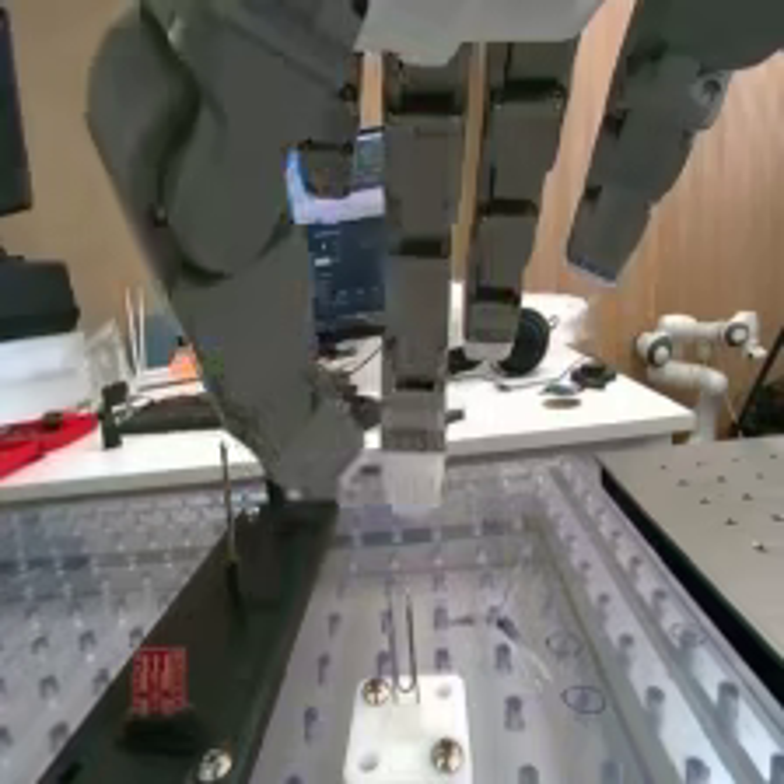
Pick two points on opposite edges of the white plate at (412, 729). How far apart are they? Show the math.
True size ~ 3.8 cm
Edges: (351, 729), (467, 729)
Size in pixels = 467 - 351 = 116 px
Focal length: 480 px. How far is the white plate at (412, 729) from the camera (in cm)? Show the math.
Depth = focal length * true size / size in pixels = 480 * 3.8 / 116 = 15.7 cm
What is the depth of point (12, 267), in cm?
112.9
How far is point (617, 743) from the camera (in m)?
0.154
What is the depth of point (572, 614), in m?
0.211
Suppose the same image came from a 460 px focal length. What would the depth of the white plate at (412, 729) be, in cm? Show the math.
Depth = focal length * true size / size in pixels = 460 * 3.8 / 116 = 15.1 cm
